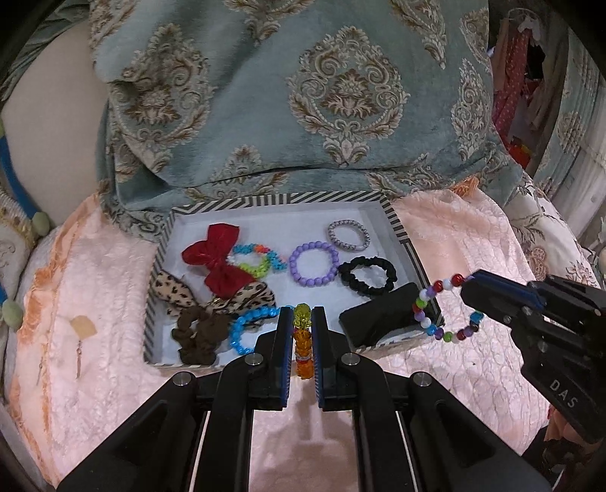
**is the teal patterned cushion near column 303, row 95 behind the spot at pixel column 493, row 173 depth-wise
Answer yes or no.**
no

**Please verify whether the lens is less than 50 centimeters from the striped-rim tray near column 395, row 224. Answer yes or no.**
yes

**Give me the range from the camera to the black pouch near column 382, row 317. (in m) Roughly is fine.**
0.22 meters

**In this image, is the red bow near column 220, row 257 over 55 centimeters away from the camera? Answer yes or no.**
no

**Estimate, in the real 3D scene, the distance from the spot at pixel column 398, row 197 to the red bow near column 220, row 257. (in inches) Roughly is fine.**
12 inches

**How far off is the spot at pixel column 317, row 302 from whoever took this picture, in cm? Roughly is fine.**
27 centimeters

